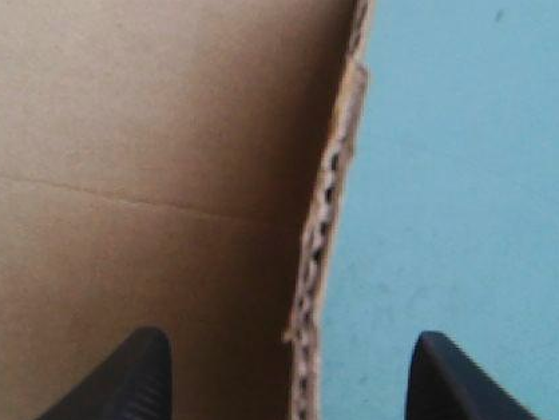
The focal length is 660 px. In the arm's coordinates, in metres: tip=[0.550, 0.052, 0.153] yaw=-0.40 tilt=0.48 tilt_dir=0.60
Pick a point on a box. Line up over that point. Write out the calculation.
Box: at (143, 83)
Spot straight below the gripper: (225, 327)
Gap right in the image ≈ -0.023 m
Gap up in the image ≈ 0.065 m
Image right, in the arm's axes = (cos(yaw), sin(yaw)) = (cos(-0.40), sin(-0.40)) = (0.921, -0.389)
Image up, in the arm's axes = (-sin(yaw), cos(yaw)) = (0.389, 0.921)
Move = gap right * image right + gap up * image up = -0.023 * (0.921, -0.389) + 0.065 * (0.389, 0.921) = (0.004, 0.069) m
New position = tip + move = (0.550, 0.052) + (0.004, 0.069) = (0.554, 0.121) m
Distance to move = sqrt(0.004^2 + 0.069^2) = 0.069 m
Lined up before the move (within 0.02 m)? 0.069 >= 0.02, so no
